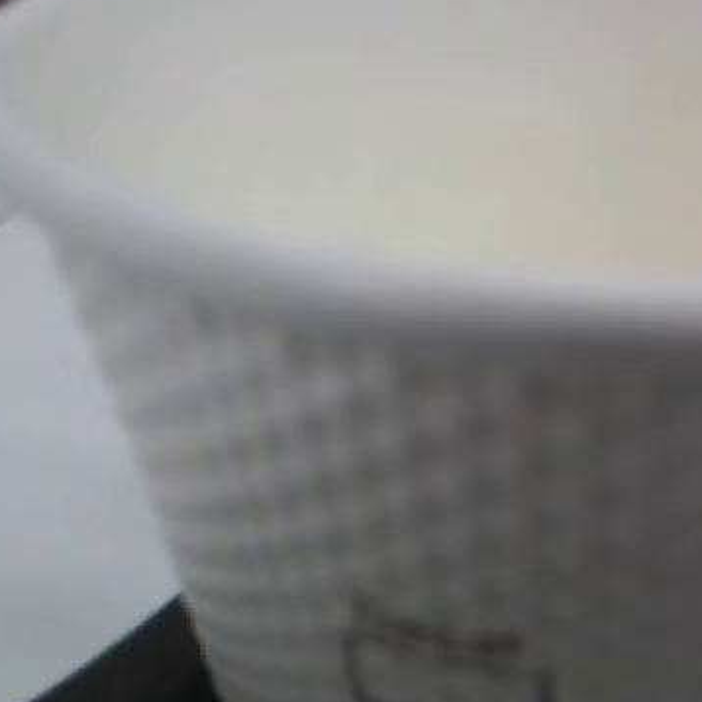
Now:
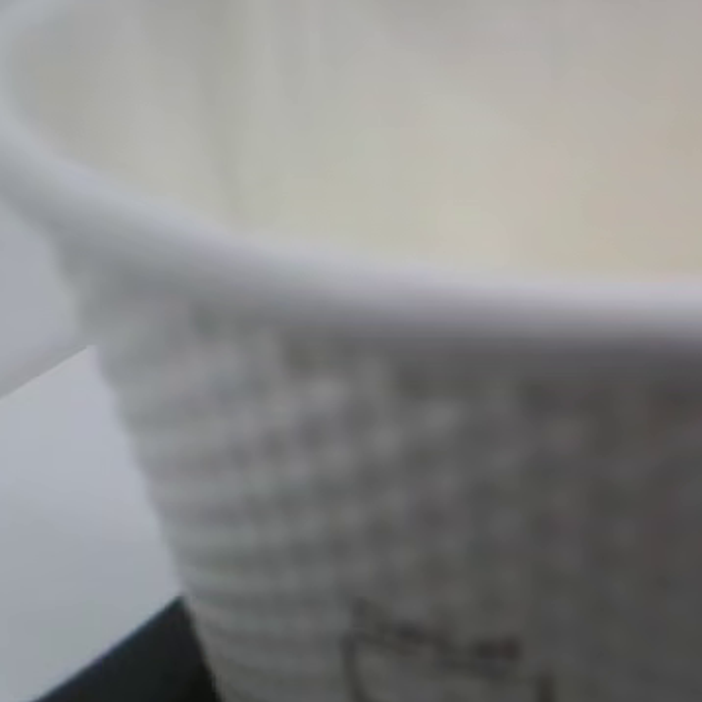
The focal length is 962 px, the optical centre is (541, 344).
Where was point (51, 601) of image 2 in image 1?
out of view
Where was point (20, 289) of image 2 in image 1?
out of view
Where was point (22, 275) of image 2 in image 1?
out of view
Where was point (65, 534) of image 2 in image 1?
out of view
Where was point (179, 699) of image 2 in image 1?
on the gripper
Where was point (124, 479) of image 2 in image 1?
out of view
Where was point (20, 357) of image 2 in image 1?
out of view
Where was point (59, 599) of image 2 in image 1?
out of view
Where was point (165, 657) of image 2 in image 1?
on the gripper
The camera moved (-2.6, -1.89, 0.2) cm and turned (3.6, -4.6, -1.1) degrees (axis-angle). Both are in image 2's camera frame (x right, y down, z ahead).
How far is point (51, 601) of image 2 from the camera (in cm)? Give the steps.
In image 1: out of view, so can't triangulate
Depth ≈ 35.7 cm
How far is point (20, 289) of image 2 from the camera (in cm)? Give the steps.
In image 1: out of view, so can't triangulate
Depth ≈ 51.6 cm
